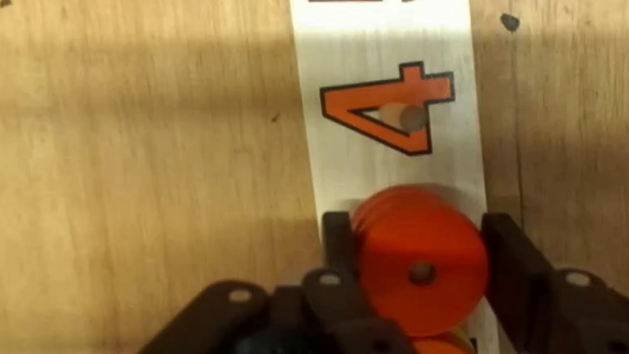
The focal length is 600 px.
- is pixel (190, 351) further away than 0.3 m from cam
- No.
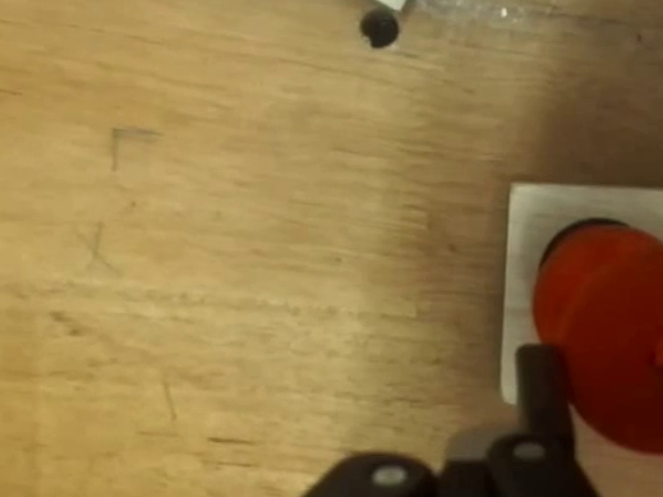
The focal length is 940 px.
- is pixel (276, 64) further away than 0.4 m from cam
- No.
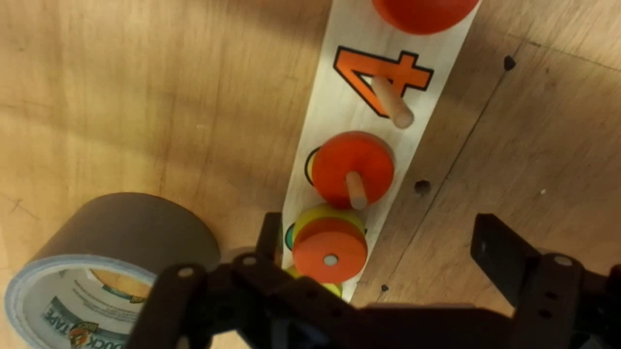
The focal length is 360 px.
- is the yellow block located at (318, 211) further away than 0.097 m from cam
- Yes.
